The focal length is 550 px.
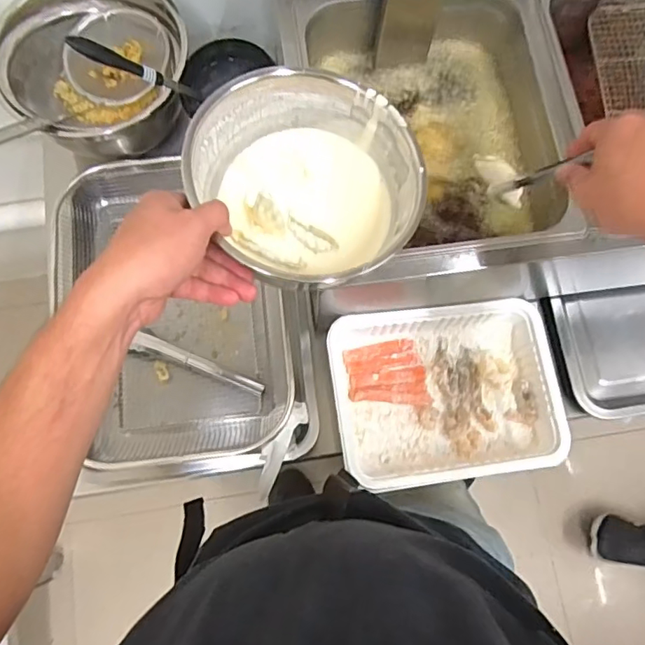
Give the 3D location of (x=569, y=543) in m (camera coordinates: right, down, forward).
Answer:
(0.612, 0.548, 1.344)

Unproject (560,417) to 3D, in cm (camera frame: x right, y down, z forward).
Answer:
(27.1, 10.9, 62.2)

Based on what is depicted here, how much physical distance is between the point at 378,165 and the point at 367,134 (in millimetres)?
29

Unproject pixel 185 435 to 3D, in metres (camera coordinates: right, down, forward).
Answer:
(-0.168, 0.139, 0.661)

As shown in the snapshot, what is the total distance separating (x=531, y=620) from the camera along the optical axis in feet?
1.16

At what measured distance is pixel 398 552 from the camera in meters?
0.34

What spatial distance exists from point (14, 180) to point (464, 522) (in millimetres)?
1032

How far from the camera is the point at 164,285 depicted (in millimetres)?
357

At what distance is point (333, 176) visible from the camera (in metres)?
0.50

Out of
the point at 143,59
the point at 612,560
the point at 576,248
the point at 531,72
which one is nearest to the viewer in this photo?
the point at 576,248

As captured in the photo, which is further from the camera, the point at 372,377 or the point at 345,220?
the point at 372,377

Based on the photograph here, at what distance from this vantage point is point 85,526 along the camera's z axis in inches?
53.40

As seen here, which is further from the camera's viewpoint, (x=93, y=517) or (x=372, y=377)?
(x=93, y=517)

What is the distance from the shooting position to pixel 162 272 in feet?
1.15

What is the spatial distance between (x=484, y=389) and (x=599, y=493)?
0.92 metres

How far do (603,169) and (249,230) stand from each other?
0.28 metres

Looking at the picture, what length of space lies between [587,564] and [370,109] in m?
1.27

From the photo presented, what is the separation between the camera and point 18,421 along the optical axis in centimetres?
31.3

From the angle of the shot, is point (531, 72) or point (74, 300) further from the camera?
point (531, 72)

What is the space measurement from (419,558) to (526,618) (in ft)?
0.28

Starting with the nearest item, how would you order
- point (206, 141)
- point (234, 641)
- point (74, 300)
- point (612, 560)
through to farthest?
point (234, 641), point (74, 300), point (206, 141), point (612, 560)

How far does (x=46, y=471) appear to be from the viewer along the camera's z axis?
32.4cm

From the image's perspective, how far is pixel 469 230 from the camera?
62.8cm
